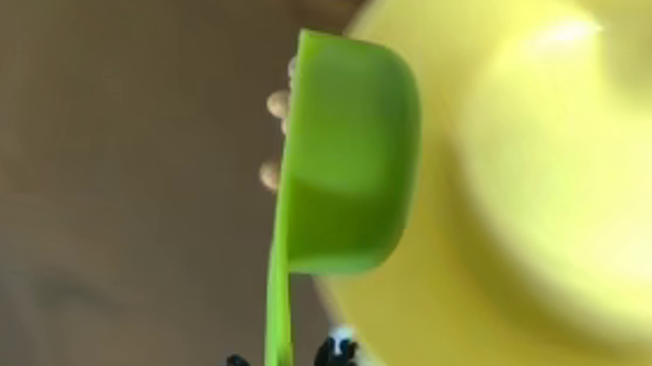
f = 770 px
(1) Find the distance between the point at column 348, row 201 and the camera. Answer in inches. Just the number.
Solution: 4.9
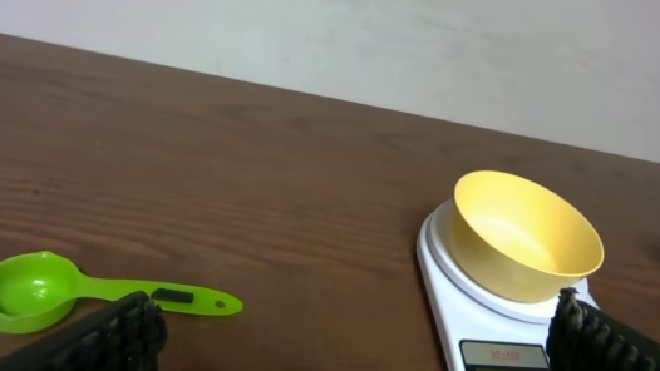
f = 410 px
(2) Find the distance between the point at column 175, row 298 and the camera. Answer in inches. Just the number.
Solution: 10.6
